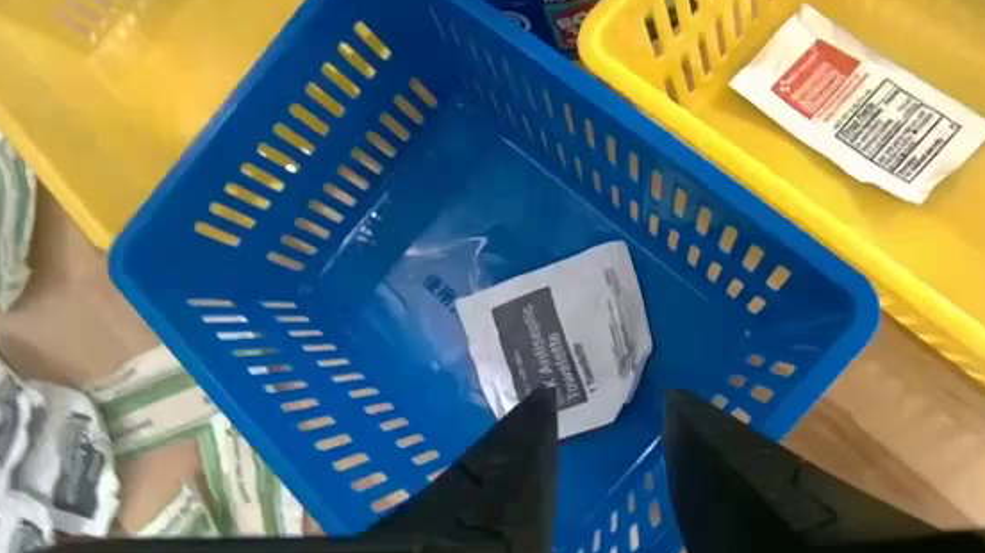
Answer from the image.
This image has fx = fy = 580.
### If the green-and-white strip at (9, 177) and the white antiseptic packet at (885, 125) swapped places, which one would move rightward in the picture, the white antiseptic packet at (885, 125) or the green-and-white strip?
The green-and-white strip.

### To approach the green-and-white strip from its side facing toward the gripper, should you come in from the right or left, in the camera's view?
Right.

